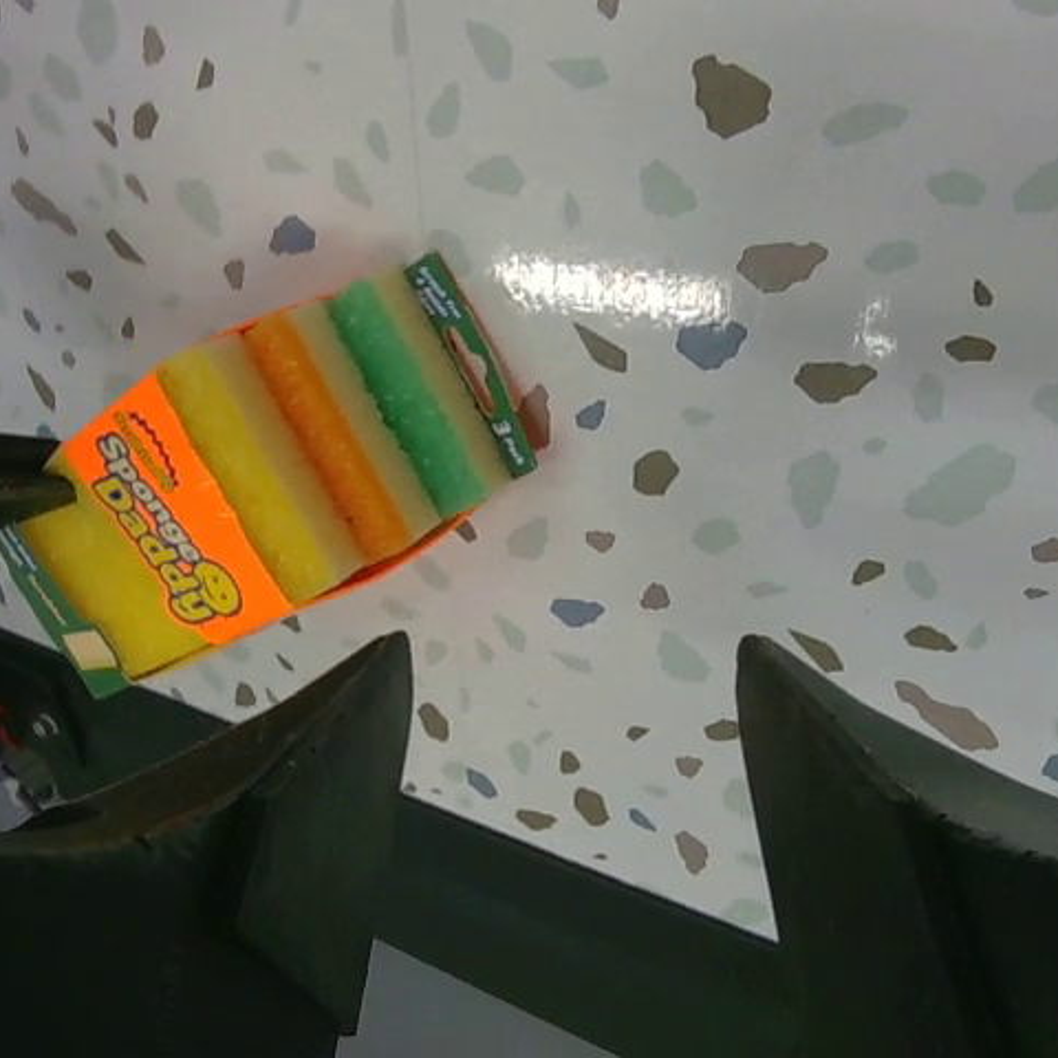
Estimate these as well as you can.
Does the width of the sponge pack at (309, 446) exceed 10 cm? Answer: no
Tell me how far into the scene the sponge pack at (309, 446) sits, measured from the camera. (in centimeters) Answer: 22.4
